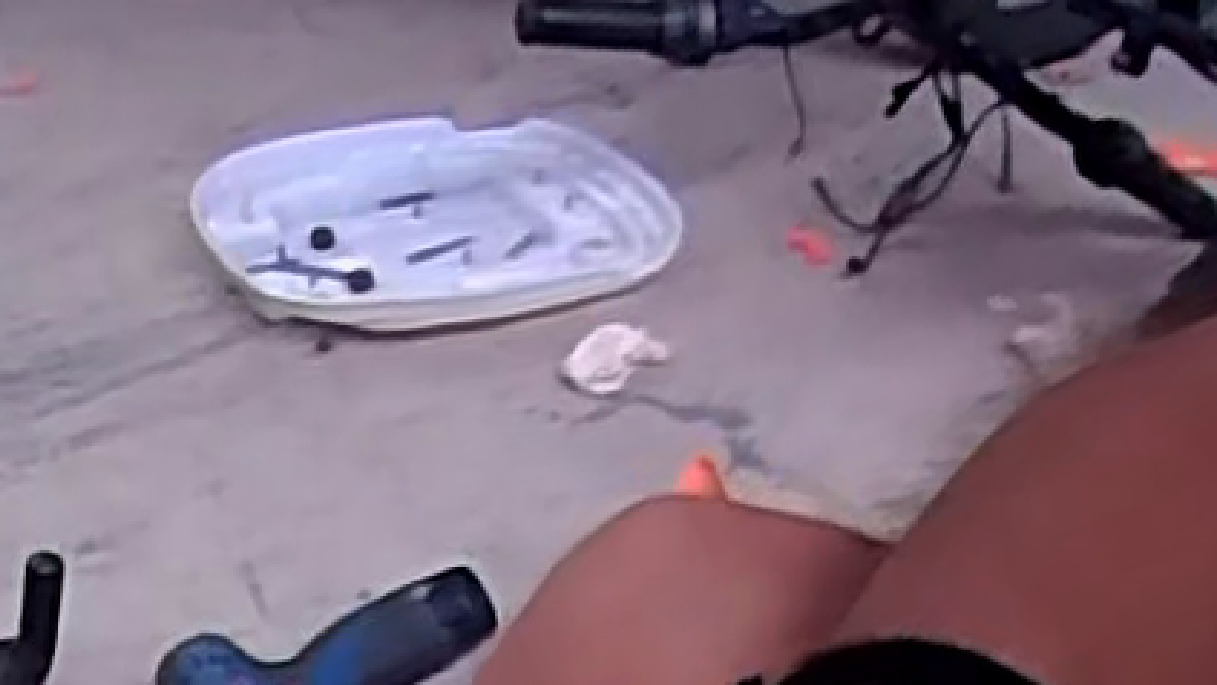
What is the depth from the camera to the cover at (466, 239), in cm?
142.1
